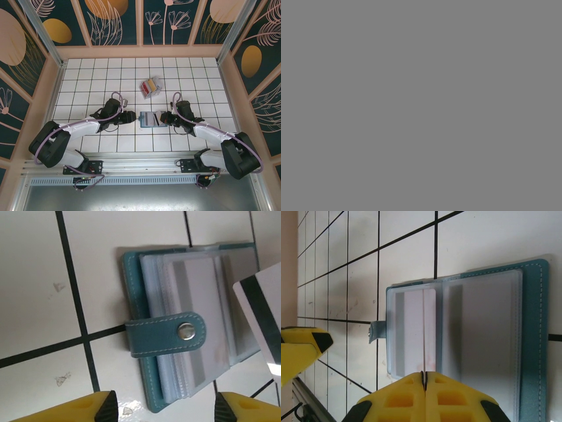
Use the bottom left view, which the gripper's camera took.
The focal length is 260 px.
- How far does the card holder near (190,301) sit to either side of the jaws? Round it. Reply in plain English.
- That's 2 cm right.
- Distance of the card holder near (190,301) from the lens? Round it. Reply in plain English.
- Its depth is about 18 cm.
- How far must I push the gripper forward so the fingertips line up with the pale credit card near (275,314)? Round it. Reply in plain English.
- I'd say 10 cm.
- How far sideways must you move the gripper to be aligned with the pale credit card near (275,314)? Round it. Reply in plain English.
- 8 cm right.
